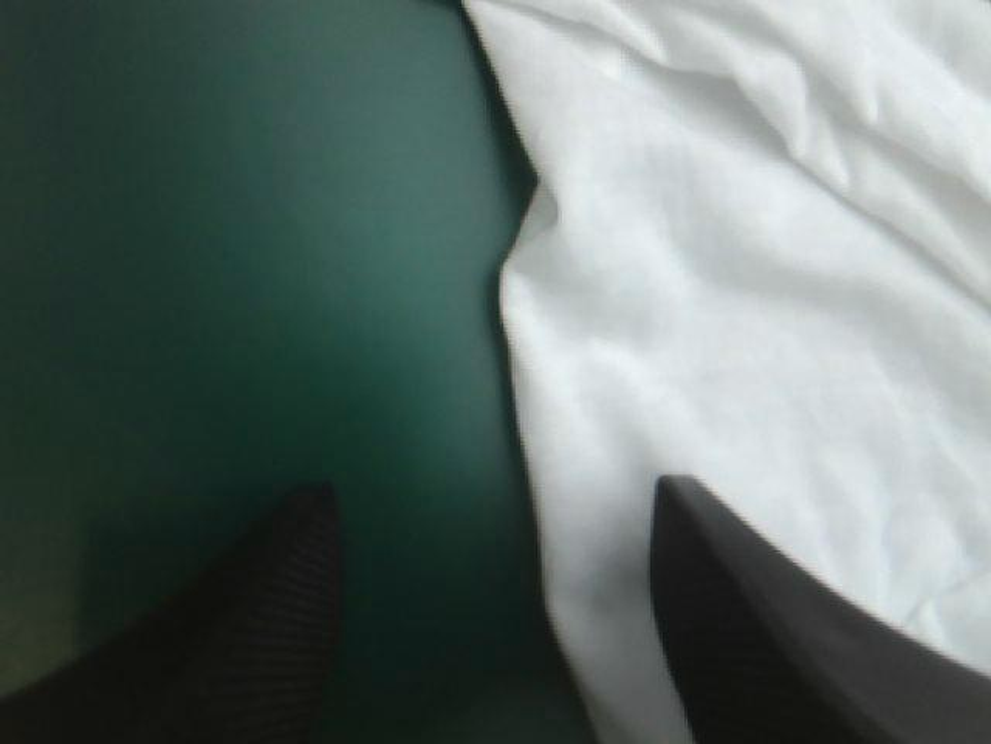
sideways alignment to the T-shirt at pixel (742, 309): 4.6 centimeters right
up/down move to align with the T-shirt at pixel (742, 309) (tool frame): 2.6 centimeters up
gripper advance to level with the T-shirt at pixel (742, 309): 3.4 centimeters
